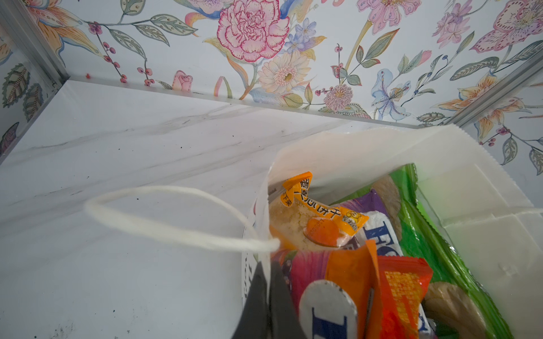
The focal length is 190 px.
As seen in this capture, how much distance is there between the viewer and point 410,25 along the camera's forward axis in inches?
17.74

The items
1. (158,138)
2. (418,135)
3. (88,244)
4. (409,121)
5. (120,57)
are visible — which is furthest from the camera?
(409,121)

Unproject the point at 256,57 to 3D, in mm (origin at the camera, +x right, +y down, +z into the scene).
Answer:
(-30, -251, 477)

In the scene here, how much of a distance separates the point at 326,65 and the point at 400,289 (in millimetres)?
509

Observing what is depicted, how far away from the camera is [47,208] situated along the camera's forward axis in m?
0.298

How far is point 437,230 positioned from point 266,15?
0.458m

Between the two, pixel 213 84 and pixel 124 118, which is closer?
pixel 124 118

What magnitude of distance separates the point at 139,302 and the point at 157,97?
0.402m

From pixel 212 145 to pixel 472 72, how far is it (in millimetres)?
766

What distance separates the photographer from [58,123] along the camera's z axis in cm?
37.5

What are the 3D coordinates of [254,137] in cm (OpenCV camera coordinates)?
(-3.7, -6.3, 47.1)

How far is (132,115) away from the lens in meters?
0.425

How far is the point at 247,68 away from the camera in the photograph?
0.495 metres

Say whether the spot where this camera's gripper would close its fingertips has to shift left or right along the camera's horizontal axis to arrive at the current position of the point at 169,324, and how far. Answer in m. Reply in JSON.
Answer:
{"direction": "left", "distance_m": 0.136}

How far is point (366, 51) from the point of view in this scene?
493mm

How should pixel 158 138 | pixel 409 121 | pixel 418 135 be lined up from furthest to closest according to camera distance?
pixel 409 121
pixel 158 138
pixel 418 135

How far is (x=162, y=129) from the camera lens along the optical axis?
423 millimetres

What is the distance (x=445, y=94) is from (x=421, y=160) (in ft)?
2.083

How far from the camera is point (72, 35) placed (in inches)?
15.85

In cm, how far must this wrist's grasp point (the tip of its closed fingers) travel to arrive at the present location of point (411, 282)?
10.6

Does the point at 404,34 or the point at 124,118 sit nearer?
the point at 124,118

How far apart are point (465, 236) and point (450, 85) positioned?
0.641 metres

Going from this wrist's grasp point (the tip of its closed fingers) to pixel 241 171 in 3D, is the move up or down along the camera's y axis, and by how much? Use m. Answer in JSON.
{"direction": "up", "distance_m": 0.037}

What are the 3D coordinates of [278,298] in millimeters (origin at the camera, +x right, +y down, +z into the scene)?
(4, 46, 70)

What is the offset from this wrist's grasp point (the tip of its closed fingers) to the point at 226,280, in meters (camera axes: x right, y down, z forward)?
(-0.067, 0.121, 0.208)

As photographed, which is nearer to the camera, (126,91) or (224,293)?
(224,293)

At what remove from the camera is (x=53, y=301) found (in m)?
0.247
